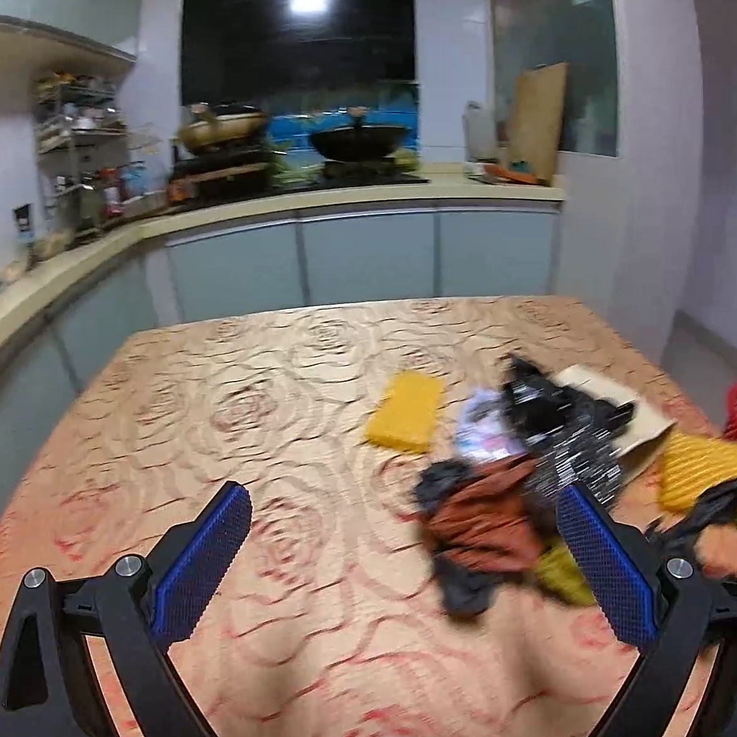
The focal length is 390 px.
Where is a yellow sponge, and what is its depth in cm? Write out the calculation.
Position in the image: (403, 423)
Edges: (380, 404), (435, 417)
Size in the image = √((435 − 380)² + (417 − 404)²) = 57 px
True size ≈ 4.3 cm
Distance = focal length × true size ÷ size in the image = 390 × 4.3 ÷ 57 = 29.4 cm
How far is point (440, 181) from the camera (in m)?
1.003
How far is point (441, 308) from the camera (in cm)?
47.4
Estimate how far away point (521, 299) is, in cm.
50.3
